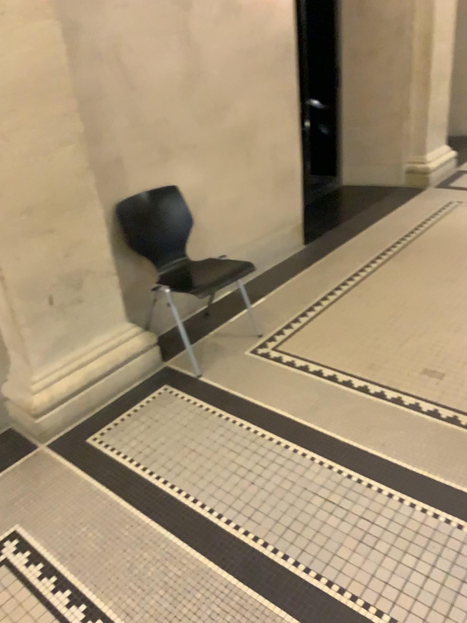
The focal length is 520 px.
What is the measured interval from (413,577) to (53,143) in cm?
200

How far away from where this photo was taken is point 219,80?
2947 mm

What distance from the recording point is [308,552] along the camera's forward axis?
1663 millimetres

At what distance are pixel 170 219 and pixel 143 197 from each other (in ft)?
0.62

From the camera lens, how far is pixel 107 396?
97.6 inches

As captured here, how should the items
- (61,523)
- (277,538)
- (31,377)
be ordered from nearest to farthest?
(277,538)
(61,523)
(31,377)

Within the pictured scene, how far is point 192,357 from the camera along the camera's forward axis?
8.99 feet

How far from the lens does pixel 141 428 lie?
229 cm

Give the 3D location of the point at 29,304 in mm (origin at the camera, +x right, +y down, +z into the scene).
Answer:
(-849, -23, 2154)

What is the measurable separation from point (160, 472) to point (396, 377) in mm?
1158

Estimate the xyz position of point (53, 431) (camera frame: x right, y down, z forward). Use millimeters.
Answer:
(-800, 535, 2303)

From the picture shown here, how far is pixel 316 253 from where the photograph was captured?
12.7 ft

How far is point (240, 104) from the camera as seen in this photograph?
123 inches

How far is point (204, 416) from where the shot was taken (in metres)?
2.33

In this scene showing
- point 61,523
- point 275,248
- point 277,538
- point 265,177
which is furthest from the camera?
point 275,248

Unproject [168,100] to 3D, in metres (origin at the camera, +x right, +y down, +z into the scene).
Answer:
(-0.35, -1.09, 2.70)

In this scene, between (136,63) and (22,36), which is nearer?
(22,36)

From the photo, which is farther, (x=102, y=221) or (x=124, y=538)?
(x=102, y=221)

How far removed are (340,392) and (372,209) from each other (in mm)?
2709

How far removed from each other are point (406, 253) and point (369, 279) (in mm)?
519

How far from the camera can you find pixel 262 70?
322cm

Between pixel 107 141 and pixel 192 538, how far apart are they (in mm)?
1791

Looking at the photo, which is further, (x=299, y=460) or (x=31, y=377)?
(x=31, y=377)
